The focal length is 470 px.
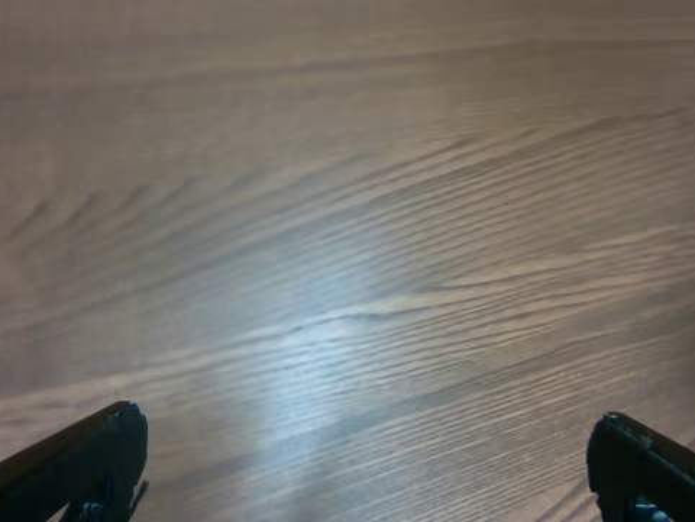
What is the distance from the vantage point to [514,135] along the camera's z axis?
42.4cm

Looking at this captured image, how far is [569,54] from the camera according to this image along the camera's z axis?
1.559 ft

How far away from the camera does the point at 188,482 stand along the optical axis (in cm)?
28.3

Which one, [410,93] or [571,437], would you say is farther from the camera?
[410,93]

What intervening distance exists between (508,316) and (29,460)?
0.339 m

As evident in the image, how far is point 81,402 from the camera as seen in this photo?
0.286m

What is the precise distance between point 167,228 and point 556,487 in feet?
1.080

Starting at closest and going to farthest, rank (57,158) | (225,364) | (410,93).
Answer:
1. (225,364)
2. (57,158)
3. (410,93)

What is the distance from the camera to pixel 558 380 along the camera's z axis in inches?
13.85

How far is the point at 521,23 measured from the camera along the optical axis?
1.560ft

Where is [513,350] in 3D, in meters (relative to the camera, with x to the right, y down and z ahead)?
(0.127, 0.068, 0.353)

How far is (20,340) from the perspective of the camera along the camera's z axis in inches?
11.48

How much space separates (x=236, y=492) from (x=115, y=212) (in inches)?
7.88

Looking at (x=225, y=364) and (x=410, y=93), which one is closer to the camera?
(x=225, y=364)

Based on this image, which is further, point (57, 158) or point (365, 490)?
point (57, 158)

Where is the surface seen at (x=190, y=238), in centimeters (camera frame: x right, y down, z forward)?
(-10.9, -1.5, 33.3)

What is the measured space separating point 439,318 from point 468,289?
0.035 meters

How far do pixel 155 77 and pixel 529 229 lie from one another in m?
0.324

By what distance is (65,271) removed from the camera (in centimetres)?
31.0

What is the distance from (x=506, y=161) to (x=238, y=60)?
244 mm

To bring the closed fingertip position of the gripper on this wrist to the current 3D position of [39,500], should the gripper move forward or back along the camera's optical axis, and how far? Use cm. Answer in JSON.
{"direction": "back", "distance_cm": 2.7}

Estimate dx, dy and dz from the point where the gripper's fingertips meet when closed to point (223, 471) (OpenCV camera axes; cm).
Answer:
(-7.9, 9.4, 19.4)

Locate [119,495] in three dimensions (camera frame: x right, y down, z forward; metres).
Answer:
(-0.042, 0.043, 0.089)

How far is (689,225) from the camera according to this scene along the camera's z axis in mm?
431

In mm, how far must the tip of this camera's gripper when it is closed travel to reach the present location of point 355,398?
231

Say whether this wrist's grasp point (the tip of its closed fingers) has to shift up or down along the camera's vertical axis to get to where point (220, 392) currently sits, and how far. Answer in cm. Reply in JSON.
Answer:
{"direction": "down", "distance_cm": 5.0}

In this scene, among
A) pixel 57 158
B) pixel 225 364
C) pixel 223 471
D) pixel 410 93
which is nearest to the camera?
pixel 223 471
